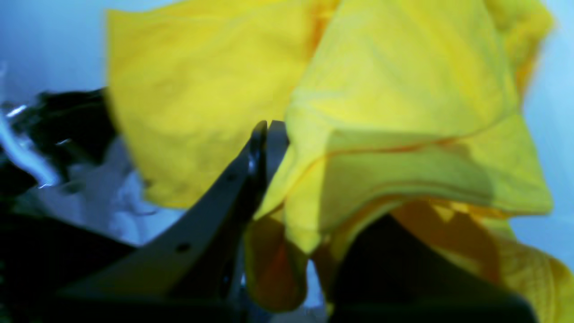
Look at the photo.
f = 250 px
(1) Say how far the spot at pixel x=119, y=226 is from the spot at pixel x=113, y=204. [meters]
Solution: 0.035
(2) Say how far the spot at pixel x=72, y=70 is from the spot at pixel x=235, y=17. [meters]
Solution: 0.248
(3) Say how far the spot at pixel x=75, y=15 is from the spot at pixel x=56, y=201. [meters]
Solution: 0.301
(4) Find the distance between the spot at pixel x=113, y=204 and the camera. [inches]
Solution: 13.8
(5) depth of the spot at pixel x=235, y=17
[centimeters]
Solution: 21.3
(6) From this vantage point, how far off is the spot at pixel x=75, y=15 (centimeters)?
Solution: 28.5
